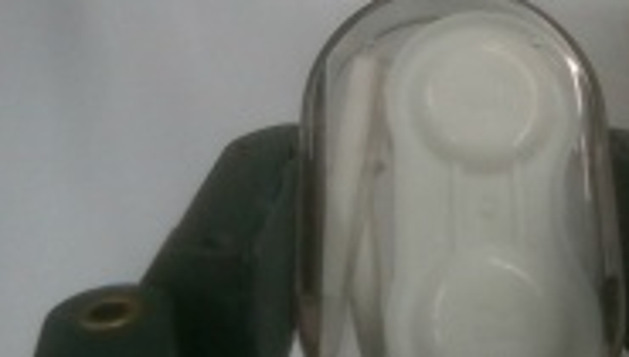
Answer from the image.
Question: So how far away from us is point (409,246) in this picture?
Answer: Roughly 3.1 inches.

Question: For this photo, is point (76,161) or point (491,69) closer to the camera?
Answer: Point (491,69).

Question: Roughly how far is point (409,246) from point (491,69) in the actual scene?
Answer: Roughly 0.9 inches.

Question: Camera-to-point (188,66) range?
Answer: Roughly 10.4 inches.

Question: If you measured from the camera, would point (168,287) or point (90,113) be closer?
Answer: Point (168,287).

